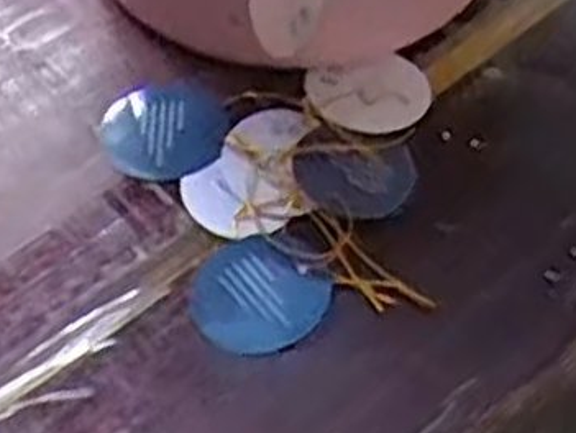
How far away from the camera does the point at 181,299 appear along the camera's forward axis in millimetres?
439

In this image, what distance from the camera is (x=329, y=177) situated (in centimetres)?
47.1

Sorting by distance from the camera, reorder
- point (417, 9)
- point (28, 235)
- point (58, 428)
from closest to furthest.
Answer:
point (58, 428), point (28, 235), point (417, 9)

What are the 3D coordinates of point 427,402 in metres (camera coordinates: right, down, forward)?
(0.050, 0.067, 0.420)

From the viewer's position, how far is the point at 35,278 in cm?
44.5

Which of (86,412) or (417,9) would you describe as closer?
(86,412)

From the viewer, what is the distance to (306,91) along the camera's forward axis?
50.2 cm

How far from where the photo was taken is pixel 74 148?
480 mm

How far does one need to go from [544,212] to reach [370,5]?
0.115 m

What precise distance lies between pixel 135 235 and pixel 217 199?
0.118 feet

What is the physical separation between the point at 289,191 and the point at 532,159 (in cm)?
10.3

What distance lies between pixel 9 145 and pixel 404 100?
6.58 inches

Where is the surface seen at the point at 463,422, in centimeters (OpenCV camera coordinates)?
(6.2, 7.3, 41.1)

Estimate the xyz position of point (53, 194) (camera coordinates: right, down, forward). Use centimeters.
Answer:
(-9.4, -0.9, 46.6)

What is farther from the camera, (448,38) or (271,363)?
(448,38)

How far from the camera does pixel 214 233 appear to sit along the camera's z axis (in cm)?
45.6

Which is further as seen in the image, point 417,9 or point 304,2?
point 417,9

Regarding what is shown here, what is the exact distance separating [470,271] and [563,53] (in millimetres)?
135

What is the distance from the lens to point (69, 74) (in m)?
0.504

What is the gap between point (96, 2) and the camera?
52.8cm

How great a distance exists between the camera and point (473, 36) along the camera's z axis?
1.708 ft

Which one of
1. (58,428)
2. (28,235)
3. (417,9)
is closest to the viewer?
(58,428)

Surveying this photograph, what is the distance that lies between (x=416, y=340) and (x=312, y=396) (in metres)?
0.046
